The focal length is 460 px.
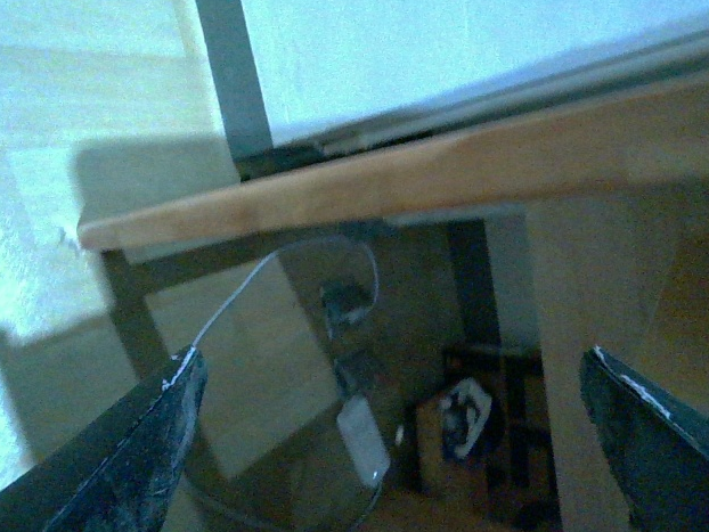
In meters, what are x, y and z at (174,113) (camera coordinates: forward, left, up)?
(0.703, 0.278, 0.237)

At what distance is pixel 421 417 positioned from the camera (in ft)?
3.810

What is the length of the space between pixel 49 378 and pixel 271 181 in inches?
18.47

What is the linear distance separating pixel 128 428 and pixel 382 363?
104.7 cm

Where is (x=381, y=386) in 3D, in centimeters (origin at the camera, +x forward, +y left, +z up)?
(109.2, -6.4, -29.1)

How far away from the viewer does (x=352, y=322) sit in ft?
3.318

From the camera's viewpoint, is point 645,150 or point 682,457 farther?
point 645,150

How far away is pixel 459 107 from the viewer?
1.648 ft

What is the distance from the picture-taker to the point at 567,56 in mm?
422

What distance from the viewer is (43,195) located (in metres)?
0.579

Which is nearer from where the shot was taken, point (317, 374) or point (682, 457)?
point (682, 457)

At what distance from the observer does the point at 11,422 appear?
545 millimetres

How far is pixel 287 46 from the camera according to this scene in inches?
24.68

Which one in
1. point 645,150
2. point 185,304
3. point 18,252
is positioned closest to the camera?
point 645,150

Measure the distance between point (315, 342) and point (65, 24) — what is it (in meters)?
0.650

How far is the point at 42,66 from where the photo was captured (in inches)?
22.97

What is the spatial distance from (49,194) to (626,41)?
2.188 ft

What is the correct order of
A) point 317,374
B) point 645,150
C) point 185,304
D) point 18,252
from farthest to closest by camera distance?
point 317,374, point 185,304, point 18,252, point 645,150

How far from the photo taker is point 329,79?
1.965 ft

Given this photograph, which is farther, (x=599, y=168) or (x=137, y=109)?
(x=137, y=109)

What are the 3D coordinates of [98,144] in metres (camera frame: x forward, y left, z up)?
(0.626, 0.354, 0.169)

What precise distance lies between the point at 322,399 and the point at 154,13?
2.432 feet

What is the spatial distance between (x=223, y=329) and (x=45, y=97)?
411 mm
